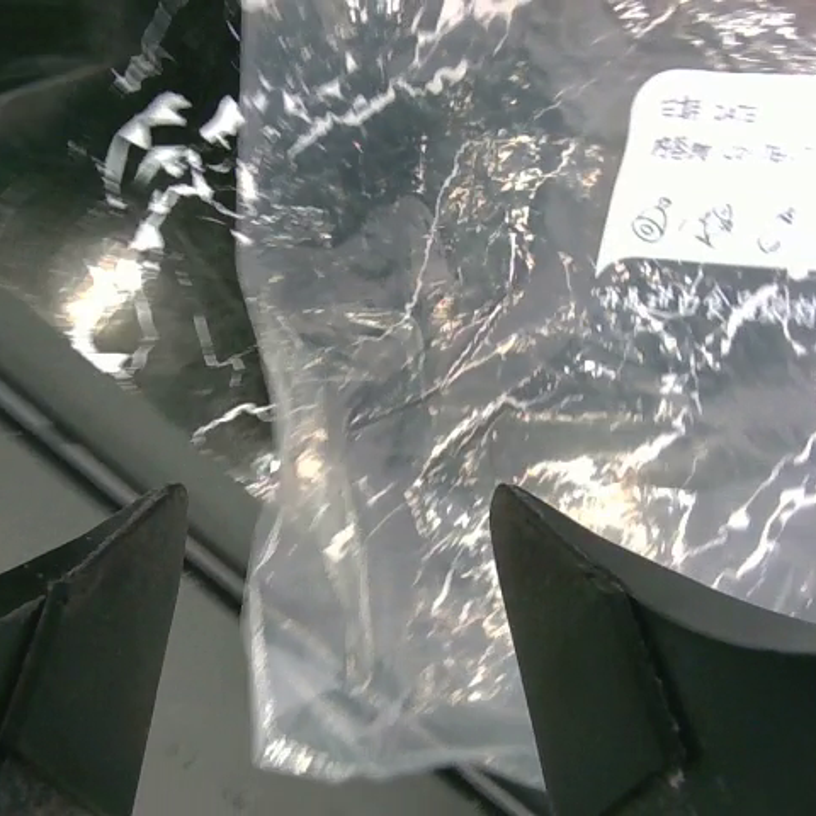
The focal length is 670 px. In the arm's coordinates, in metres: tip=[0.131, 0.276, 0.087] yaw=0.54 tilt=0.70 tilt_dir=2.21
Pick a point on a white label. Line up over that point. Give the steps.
White label: at (748, 169)
Spot straight below the gripper: (358, 433)
Error right in the picture ~ 0.120 m
Error up in the picture ~ 0.083 m
Picture right, in the arm's axes = (cos(yaw), sin(yaw)) = (cos(0.54), sin(0.54)) = (0.858, 0.514)
Picture up, in the arm's axes = (-sin(yaw), cos(yaw)) = (-0.514, 0.858)
Move = error right * picture right + error up * picture up = 0.120 * (0.858, 0.514) + 0.083 * (-0.514, 0.858) = (0.060, 0.133) m
New position = tip + move = (0.131, 0.276) + (0.060, 0.133) = (0.191, 0.409) m
Distance to move = sqrt(0.060**2 + 0.133**2) = 0.146 m
Lined up before the move (within 0.02 m)? 0.146 >= 0.02, so no
